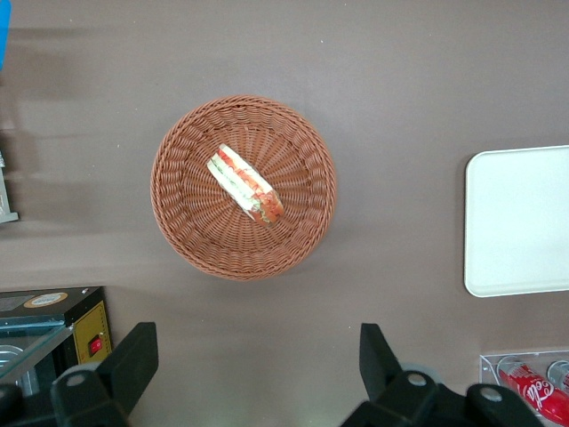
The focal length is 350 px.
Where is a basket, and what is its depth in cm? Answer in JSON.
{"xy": [191, 241], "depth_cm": 58.4}
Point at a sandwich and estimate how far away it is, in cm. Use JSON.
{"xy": [246, 184], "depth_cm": 49.8}
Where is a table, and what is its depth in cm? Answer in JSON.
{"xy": [400, 72], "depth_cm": 57.2}
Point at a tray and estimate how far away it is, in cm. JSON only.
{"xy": [520, 223], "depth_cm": 61.7}
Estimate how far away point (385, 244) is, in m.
0.622
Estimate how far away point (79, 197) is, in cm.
60.0
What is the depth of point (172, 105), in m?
0.576
